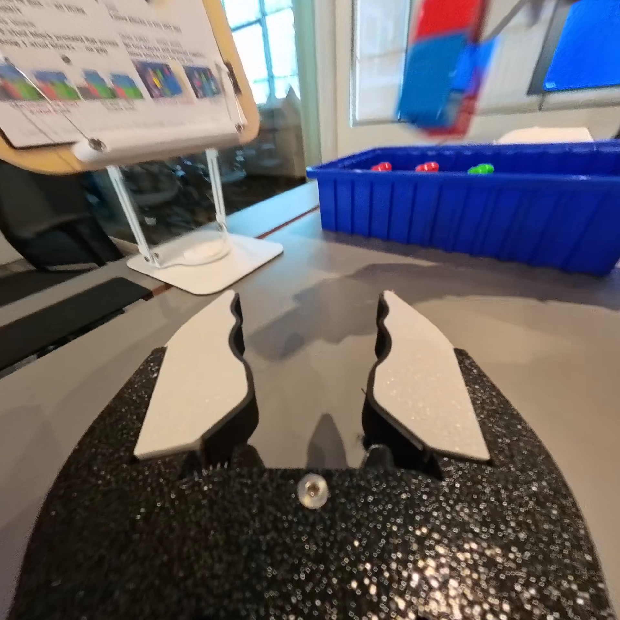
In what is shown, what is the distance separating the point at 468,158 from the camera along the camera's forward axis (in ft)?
1.619

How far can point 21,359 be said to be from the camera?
0.264m

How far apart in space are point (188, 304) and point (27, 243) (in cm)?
147.8

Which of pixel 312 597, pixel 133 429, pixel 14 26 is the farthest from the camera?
pixel 14 26

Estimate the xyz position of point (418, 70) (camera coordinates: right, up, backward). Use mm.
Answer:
(68, 150, -163)

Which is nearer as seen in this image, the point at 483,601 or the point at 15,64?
the point at 483,601

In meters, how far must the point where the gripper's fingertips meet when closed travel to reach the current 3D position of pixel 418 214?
0.299

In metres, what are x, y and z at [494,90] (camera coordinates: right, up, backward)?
(2.073, 2.465, -2.927)

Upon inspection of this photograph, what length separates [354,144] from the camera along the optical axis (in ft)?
13.030

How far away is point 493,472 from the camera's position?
5.6 cm

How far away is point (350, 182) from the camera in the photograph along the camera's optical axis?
0.399 metres

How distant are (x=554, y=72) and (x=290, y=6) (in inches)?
133.24

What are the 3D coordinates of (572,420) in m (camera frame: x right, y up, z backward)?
(0.170, -0.072, -0.169)

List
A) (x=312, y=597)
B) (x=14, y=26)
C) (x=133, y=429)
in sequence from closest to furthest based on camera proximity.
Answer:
1. (x=312, y=597)
2. (x=133, y=429)
3. (x=14, y=26)

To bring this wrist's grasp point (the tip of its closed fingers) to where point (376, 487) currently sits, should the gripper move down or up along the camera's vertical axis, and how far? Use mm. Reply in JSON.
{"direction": "down", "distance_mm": 43}

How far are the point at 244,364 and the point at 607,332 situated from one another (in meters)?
0.316

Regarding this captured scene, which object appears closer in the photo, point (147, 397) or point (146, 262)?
point (147, 397)

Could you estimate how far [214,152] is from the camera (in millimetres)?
392

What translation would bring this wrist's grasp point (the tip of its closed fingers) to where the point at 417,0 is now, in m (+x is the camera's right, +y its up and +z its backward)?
(1.196, 3.437, -2.755)

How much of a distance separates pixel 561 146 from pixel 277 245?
0.483m

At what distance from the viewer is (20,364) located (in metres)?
0.266

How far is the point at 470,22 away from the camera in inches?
5.72

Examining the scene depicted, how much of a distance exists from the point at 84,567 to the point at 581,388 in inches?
10.76

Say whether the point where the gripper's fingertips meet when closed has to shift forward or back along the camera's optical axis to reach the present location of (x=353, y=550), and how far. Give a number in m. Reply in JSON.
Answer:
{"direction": "back", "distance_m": 0.101}

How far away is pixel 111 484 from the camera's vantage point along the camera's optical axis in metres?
0.054

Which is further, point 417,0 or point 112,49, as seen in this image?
point 417,0
